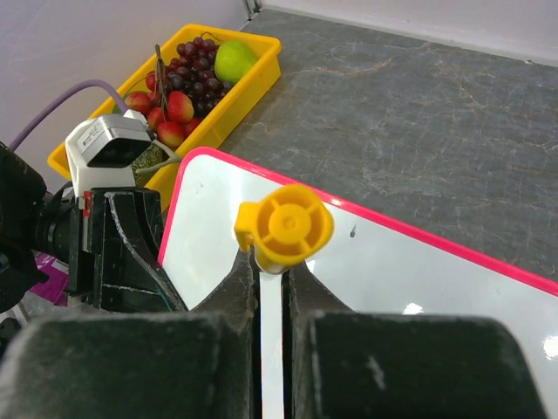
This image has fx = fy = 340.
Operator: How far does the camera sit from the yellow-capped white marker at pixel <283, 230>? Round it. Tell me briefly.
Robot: Its depth is about 0.07m.
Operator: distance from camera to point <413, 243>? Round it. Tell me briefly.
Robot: Somewhere near 0.19m.
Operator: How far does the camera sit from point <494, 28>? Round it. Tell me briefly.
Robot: Somewhere near 0.48m.
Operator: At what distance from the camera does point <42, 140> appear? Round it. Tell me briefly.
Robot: Looks like 0.61m.
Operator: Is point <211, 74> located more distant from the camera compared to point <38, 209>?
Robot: Yes
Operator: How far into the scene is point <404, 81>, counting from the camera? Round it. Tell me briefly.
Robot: Estimated at 0.51m.
